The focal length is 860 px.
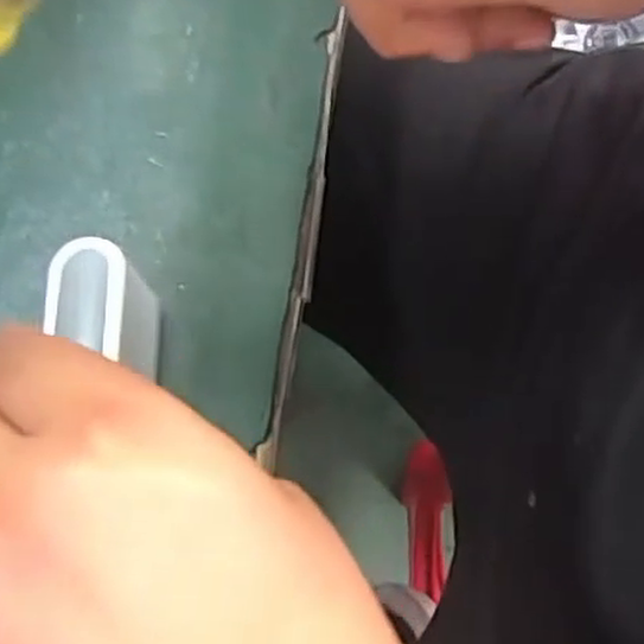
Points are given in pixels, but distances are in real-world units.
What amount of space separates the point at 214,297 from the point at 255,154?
55mm

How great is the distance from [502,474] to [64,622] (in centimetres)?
24.5

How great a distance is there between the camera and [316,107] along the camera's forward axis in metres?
0.31

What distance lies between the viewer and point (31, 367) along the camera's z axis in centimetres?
20.6

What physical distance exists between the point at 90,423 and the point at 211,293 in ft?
0.40

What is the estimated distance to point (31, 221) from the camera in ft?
1.02

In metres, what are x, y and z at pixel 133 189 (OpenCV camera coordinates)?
(-0.067, -0.048, 0.313)

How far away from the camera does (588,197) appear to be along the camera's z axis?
15.86 inches

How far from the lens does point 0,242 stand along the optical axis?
0.31 m

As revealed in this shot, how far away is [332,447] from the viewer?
1023 millimetres

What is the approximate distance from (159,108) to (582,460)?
19.9 centimetres

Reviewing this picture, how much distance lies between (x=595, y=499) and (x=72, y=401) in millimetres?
181

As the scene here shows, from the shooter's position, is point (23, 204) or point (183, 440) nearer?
point (183, 440)

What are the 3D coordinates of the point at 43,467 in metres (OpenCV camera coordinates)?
(-0.056, 0.029, 0.180)

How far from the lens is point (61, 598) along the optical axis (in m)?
0.17

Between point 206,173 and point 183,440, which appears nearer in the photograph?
point 183,440

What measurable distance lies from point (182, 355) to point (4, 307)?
63mm

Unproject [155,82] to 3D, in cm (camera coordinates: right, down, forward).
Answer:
(-6.0, -8.8, 31.9)

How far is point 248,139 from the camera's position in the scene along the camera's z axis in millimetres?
315

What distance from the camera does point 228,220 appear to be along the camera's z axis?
0.31m

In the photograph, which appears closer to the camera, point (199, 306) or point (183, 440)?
point (183, 440)
